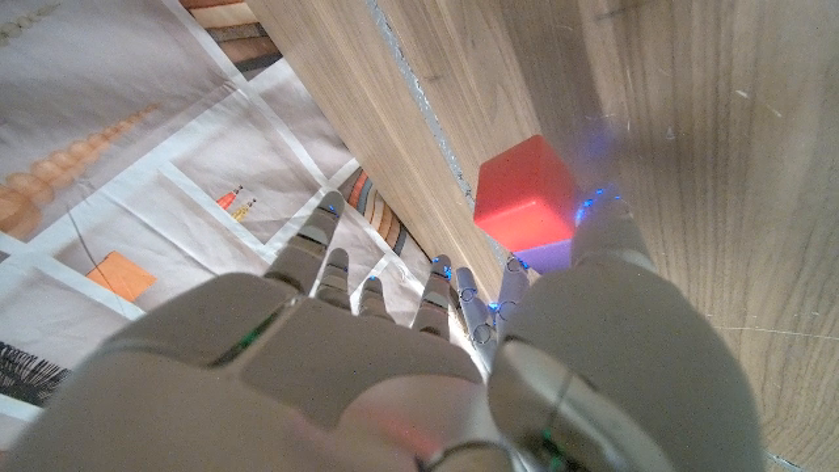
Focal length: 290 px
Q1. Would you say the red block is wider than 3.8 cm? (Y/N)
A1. Y

